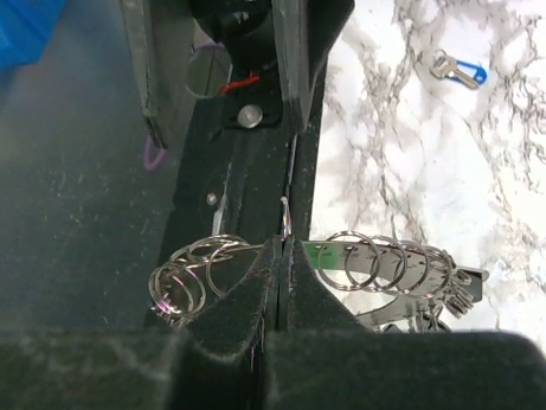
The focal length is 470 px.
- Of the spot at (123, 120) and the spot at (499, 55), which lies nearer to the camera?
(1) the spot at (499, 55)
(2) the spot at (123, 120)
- 1
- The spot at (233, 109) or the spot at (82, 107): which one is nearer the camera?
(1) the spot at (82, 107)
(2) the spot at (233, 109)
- 2
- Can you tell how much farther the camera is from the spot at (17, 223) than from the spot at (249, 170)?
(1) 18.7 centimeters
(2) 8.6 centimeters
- 2
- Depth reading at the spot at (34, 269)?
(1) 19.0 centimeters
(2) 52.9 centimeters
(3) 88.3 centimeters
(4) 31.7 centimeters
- 2
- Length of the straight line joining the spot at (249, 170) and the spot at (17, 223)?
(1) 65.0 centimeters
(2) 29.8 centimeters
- 2
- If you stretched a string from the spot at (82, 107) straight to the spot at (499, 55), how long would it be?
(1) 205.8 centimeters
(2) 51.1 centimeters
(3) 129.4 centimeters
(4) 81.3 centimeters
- 2
